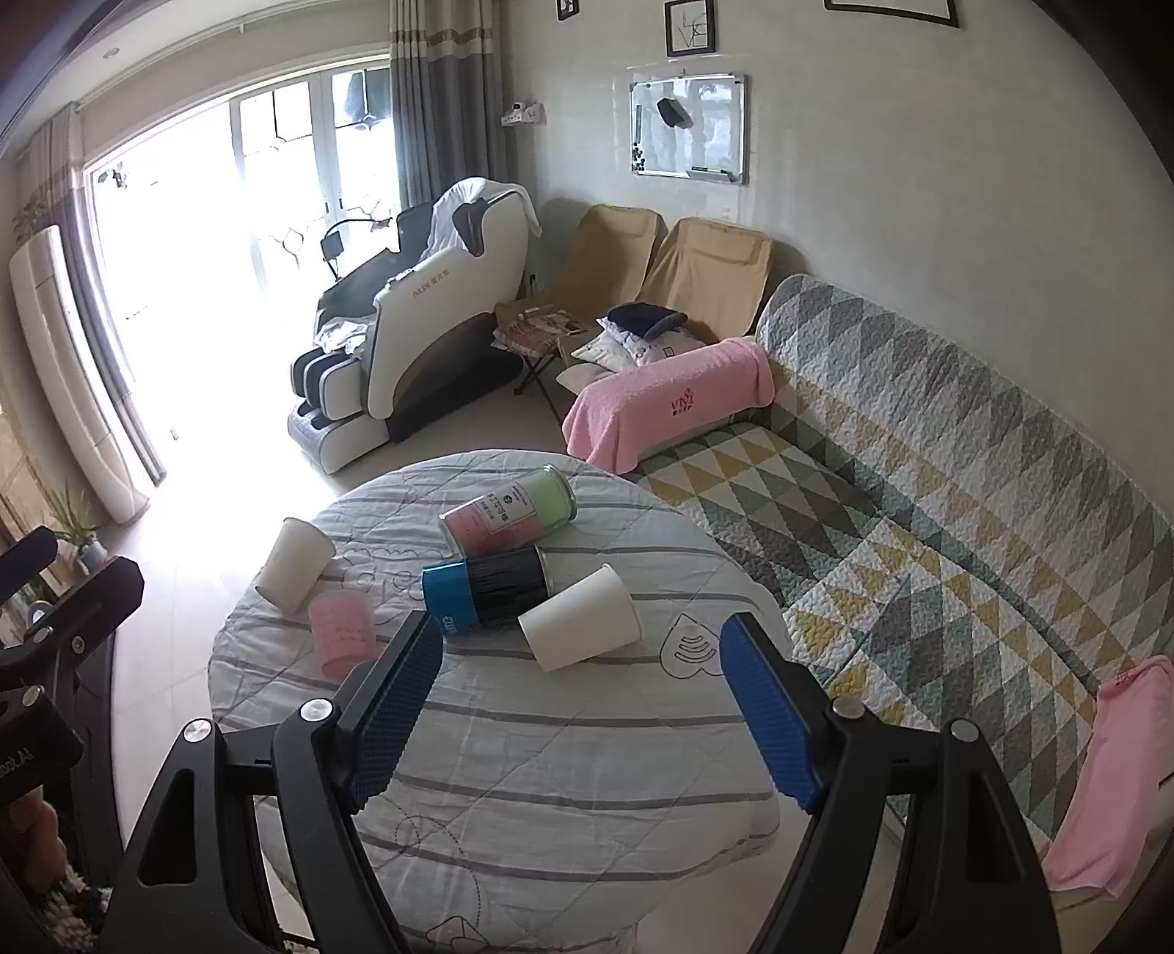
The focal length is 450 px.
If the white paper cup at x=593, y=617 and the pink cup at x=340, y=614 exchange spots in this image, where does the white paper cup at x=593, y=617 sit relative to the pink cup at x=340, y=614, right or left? Left.
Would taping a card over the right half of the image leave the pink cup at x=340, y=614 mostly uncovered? Yes.
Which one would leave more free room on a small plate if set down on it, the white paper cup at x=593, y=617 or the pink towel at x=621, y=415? The white paper cup.
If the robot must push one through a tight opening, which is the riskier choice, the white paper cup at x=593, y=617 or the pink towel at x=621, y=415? The pink towel.
